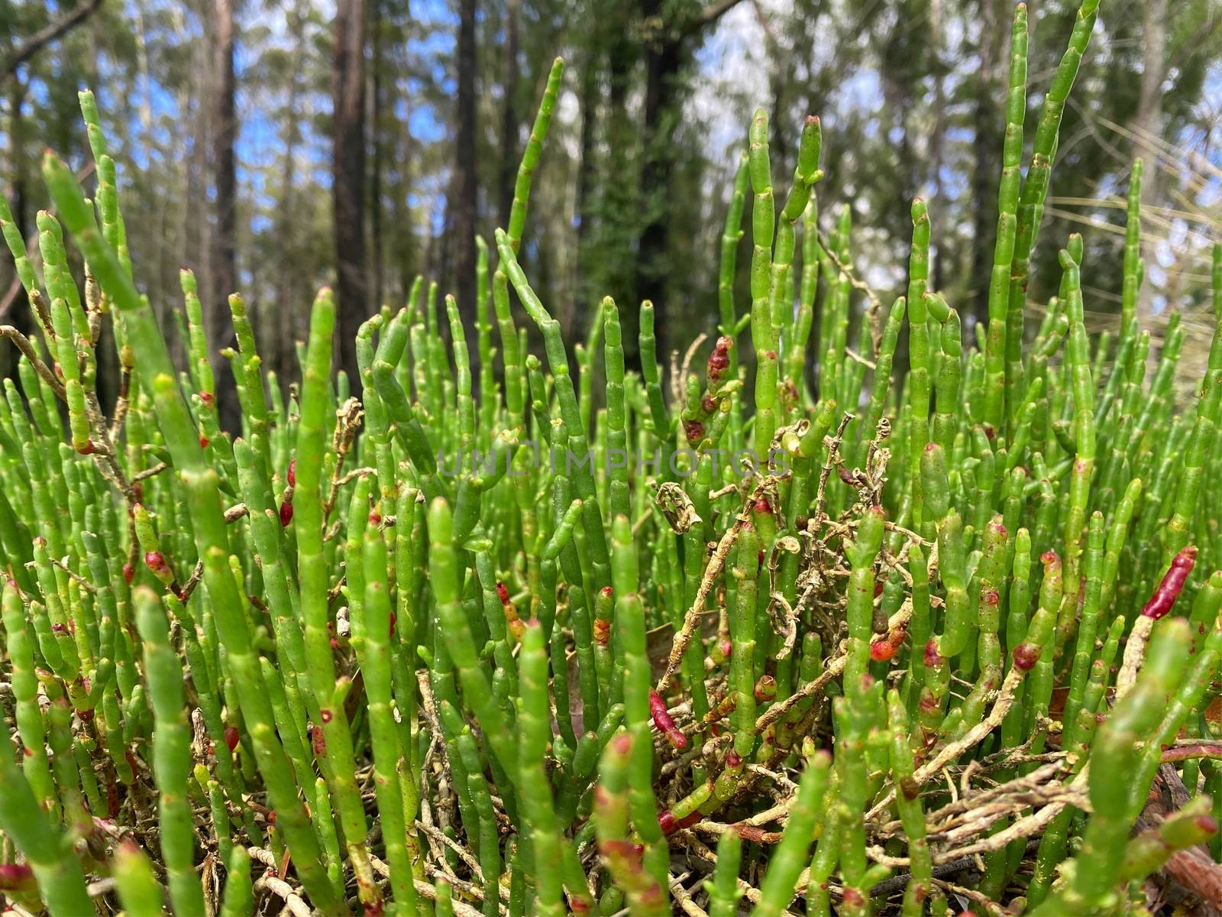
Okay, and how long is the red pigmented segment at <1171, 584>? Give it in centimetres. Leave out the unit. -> 1.2
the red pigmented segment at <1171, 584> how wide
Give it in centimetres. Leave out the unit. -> 0.3
